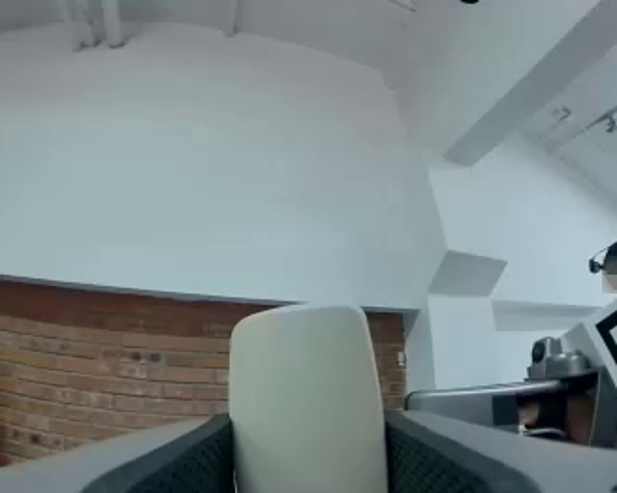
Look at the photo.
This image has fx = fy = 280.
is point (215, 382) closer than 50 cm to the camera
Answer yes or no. no
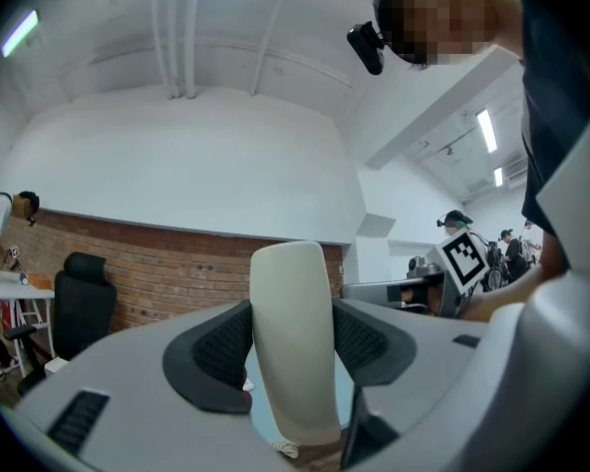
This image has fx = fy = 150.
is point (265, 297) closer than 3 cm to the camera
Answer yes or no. no
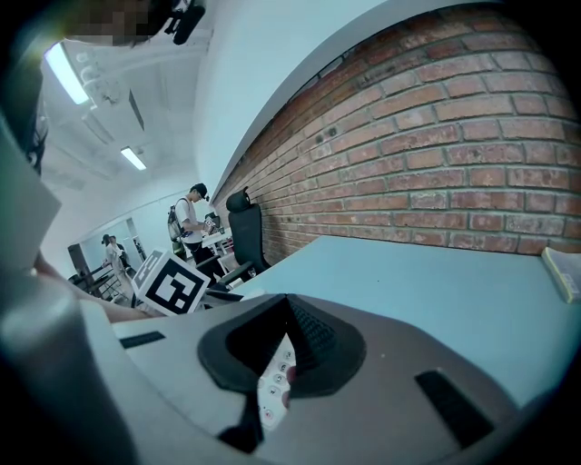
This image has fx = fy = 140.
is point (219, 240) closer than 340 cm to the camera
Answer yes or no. yes
